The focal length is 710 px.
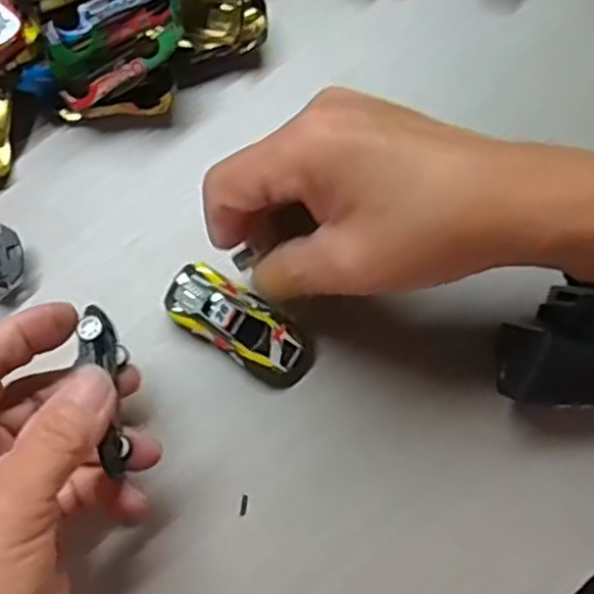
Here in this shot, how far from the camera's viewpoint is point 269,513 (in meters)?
0.288

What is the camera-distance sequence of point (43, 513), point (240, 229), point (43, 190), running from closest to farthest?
1. point (43, 513)
2. point (240, 229)
3. point (43, 190)

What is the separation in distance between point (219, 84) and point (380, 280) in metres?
0.170

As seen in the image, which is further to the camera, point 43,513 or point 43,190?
point 43,190

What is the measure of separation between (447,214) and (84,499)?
0.168 meters

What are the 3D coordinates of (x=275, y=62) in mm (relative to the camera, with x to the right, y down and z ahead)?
(-13, -117, 367)

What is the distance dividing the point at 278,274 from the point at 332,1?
7.16 inches

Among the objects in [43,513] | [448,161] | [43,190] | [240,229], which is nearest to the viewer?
[43,513]

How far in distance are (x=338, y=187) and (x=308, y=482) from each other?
12.6 centimetres

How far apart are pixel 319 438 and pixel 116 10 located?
0.203 metres

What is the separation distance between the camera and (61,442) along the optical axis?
8.45 inches

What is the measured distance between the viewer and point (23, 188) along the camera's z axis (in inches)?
13.14

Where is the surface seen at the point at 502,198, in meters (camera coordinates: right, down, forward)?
(0.063, -0.030, 0.232)

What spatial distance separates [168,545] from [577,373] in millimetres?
173

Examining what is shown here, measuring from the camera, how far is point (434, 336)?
1.012 ft

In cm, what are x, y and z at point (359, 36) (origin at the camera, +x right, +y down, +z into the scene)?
(3.0, -13.1, 37.6)

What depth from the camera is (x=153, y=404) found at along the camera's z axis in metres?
0.302

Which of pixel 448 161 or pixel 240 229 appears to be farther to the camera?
pixel 240 229

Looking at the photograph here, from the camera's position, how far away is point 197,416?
302 mm

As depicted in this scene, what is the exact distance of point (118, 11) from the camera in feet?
1.014

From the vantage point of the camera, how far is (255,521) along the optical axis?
287 millimetres

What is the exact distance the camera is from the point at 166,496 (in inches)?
11.37
